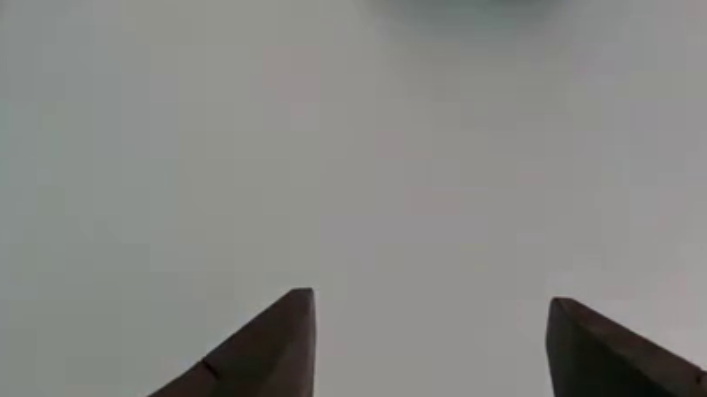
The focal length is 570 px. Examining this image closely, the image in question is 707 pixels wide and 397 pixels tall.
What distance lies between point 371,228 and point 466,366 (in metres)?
0.079

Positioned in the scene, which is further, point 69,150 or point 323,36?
point 323,36

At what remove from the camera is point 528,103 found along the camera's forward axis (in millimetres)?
241

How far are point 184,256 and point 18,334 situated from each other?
0.052 meters

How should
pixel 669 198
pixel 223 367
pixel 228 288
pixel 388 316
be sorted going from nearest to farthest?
pixel 223 367, pixel 228 288, pixel 388 316, pixel 669 198

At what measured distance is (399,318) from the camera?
228 millimetres

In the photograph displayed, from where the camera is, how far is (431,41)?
0.219 metres

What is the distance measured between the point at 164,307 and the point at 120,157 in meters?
0.050

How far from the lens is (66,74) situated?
0.173 meters

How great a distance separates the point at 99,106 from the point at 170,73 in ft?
0.076

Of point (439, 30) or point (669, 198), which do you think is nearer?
point (439, 30)

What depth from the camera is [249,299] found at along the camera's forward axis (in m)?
0.202

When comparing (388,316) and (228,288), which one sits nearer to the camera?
(228,288)

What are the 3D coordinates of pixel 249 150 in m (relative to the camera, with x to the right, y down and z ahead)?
(-0.035, -0.016, 0.197)

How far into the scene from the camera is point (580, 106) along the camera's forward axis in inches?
9.95

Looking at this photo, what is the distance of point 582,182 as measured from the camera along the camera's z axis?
25.9 centimetres

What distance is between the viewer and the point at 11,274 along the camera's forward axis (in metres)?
0.172

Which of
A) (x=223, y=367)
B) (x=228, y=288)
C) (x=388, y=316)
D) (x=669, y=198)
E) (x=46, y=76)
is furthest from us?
(x=669, y=198)

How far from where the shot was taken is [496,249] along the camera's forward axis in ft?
0.799

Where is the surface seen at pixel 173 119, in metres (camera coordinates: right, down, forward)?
(-0.057, -0.025, 0.186)

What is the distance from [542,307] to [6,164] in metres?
0.216

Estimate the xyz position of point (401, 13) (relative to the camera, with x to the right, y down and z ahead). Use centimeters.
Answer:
(1.8, -6.8, 21.3)

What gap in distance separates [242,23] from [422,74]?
6.9 centimetres
